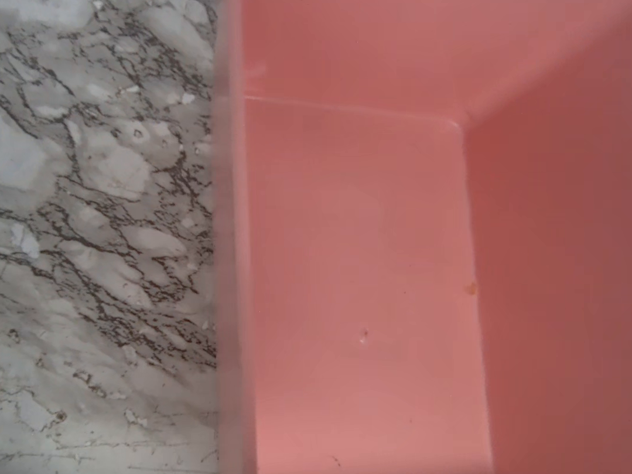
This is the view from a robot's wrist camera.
The surface at (365, 219) sits 19.0 cm from the camera.
The segment joining the surface at (437, 80) and the surface at (622, 364) has a length of 12.3 cm.
The surface at (95, 38) lies at a distance from the surface at (365, 219) of about 14.0 cm.
